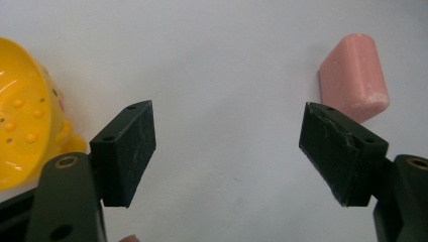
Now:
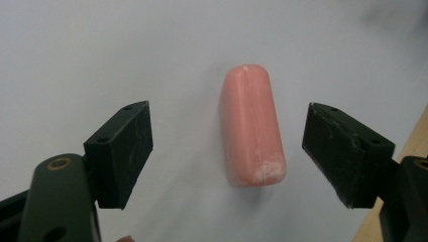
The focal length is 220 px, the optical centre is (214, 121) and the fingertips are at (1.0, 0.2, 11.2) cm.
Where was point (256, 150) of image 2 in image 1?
[368, 84]
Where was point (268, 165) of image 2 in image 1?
[377, 94]
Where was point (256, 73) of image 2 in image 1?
[366, 39]
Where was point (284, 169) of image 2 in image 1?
[388, 99]
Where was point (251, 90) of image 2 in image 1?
[363, 49]
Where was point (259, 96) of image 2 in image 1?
[369, 53]
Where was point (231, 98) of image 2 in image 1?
[345, 54]
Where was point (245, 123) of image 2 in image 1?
[358, 67]
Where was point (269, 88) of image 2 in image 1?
[375, 50]
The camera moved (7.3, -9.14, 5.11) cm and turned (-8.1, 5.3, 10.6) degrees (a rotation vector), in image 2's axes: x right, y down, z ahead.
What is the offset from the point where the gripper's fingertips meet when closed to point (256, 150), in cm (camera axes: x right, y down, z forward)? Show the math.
In image 1: (368, 84)
Lens distortion: small
Corrected for the turn = (368, 84) rotated by (8.1, -5.3, -10.6) degrees = (333, 28)
Disparity in y = 28 − 150 = -122 px
Pixels from centre = 28 − 121 = -93 px
Depth = (focal length × move down − pixels from centre × move ahead) / disparity = (220 × (-9.14) − (-93) × 5.11) / (-122) = (-2010.8 − (-475.23)) / (-122) = -1535.57 / (-122) = 12.6 cm
Right of the camera = (x − centre x) × depth / focal length = (256 − 214) × 12.6 / 220 = 2.4 cm
Down from the camera = (y − centre y) × depth / focal length = (150 − 121) × 12.6 / 220 = 1.7 cm
Offset = (right, down, depth) − fingertips = (2.4, 1.7, 12.6) − (1.0, 0.2, 11.2) = (1.4, 1.5, 1.4) cm
Between the fingers? no
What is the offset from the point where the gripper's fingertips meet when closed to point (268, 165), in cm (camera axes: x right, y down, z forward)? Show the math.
In image 1: (377, 94)
Lens distortion: small
Corrected for the turn = (377, 94) rotated by (8.1, -5.3, -10.6) degrees = (342, 37)
Disparity in y = 37 − 165 = -128 px
Pixels from centre = 37 − 121 = -84 px
Depth = (focal length × move down − pixels from centre × move ahead) / disparity = (220 × (-9.14) − (-84) × 5.11) / (-128) = (-2010.8 − (-429.24)) / (-128) = -1581.56 / (-128) = 12.4 cm
Right of the camera = (x − centre x) × depth / focal length = (268 − 214) × 12.4 / 220 = 3.0 cm
Down from the camera = (y − centre y) × depth / focal length = (165 − 121) × 12.4 / 220 = 2.5 cm
Offset = (right, down, depth) − fingertips = (3.0, 2.5, 12.4) − (1.0, 0.2, 11.2) = (2.0, 2.3, 1.2) cm
Between the fingers? no
